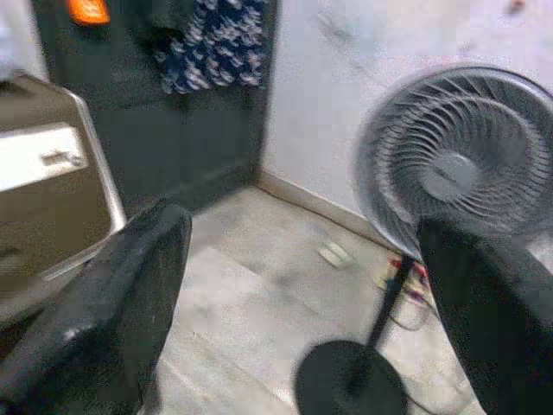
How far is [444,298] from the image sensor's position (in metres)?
0.088

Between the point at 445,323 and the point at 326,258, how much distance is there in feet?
3.847

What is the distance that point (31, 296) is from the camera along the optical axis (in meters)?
0.423

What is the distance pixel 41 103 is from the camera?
411 millimetres

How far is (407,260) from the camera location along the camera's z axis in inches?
24.68

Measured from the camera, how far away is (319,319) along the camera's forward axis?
3.390 feet

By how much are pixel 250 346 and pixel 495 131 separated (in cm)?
77.5

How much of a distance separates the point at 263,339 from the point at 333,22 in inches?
40.18

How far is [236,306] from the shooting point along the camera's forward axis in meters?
1.040

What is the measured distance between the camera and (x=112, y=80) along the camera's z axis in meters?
0.889

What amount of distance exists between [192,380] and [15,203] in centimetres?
64.0

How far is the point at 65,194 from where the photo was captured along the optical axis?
0.427m

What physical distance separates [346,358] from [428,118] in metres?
0.692

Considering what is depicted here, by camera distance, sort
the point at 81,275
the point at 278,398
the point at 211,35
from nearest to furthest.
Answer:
the point at 81,275, the point at 278,398, the point at 211,35

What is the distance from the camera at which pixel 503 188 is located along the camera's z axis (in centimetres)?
43.0

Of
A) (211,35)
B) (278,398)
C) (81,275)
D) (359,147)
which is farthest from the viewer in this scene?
(211,35)

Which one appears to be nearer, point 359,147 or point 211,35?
point 359,147

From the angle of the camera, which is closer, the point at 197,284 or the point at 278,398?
the point at 278,398

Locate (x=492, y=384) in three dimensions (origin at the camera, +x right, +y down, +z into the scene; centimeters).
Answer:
(4.3, 3.6, 7.0)

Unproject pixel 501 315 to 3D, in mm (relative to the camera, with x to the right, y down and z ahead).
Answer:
(42, 21, 66)

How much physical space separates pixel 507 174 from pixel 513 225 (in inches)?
2.57

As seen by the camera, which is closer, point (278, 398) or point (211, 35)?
point (278, 398)

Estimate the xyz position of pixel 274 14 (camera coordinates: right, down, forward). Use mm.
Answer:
(-4, -672, 1241)
